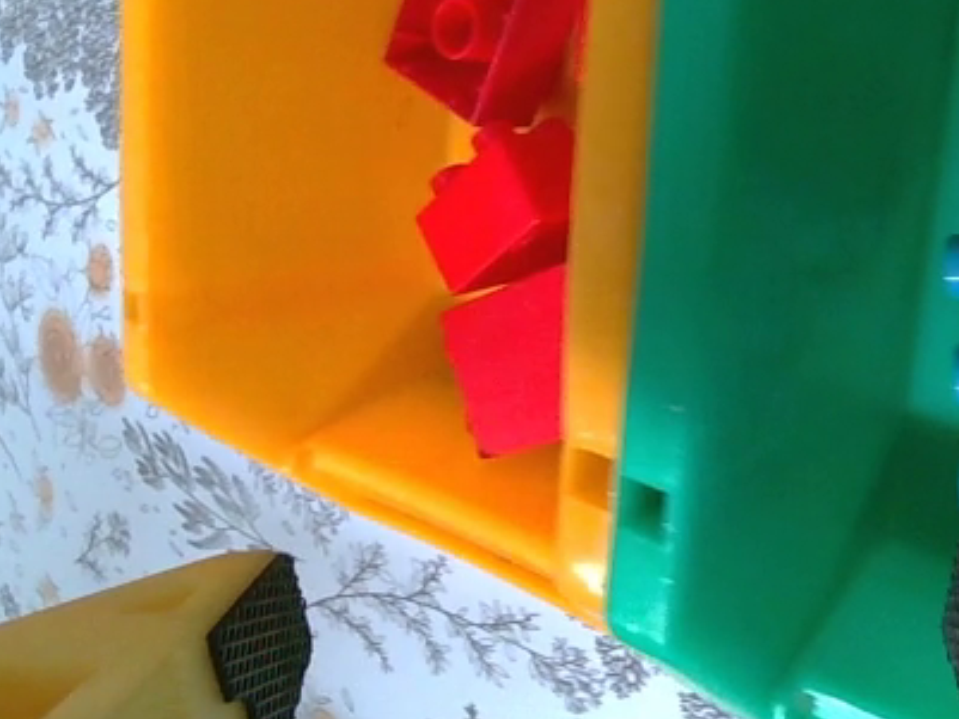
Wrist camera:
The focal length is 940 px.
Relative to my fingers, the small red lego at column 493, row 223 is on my left.
